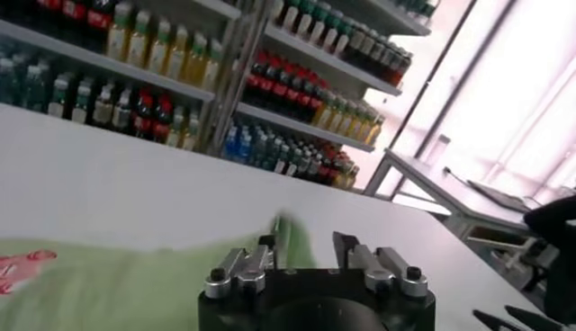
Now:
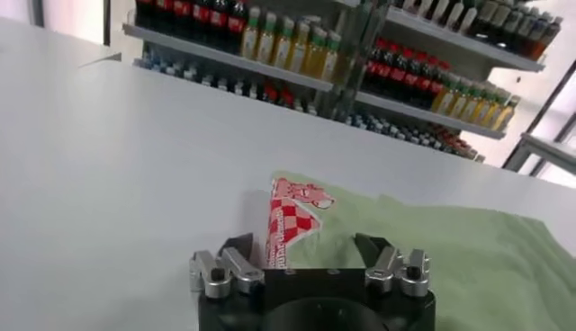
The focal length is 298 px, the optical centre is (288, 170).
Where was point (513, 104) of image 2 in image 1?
[380, 122]
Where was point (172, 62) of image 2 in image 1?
[12, 52]
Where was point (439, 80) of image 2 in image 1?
[318, 97]
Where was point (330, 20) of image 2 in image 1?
[216, 27]
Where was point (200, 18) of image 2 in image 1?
[47, 5]
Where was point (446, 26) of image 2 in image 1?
[323, 48]
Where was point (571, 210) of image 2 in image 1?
[389, 228]
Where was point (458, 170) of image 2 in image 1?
[295, 197]
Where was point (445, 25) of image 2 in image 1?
[322, 47]
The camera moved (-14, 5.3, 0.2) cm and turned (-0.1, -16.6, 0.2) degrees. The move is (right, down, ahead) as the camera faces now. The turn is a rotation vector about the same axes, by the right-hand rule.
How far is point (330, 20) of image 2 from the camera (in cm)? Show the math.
In image 1: (216, 27)
Lens distortion: small
With the camera's turn undone = (216, 27) rotated by (0.1, 16.6, -0.2) degrees = (303, 30)
Parallax in x = 303 - 330 = -27 px
Pixels from centre = 303 - 288 = 15 px
Depth = (focal length · move right - pixels from centre · move ahead) / parallax = (298 · (-14) - 15 · 0.2) / (-27) = (-4172 - 3) / (-27) = -4175 / (-27) = 154.6 cm
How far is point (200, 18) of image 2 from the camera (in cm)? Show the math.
In image 1: (47, 5)
Lens distortion: small
With the camera's turn undone = (47, 5) rotated by (0.1, 16.6, -0.2) degrees = (165, 31)
Parallax in x = 165 - 200 = -35 px
Pixels from centre = 165 - 288 = -123 px
Depth = (focal length · move right - pixels from centre · move ahead) / parallax = (298 · (-14) - (-123) · 0.2) / (-35) = (-4172 - (-24.6)) / (-35) = -4147.4 / (-35) = 118.5 cm
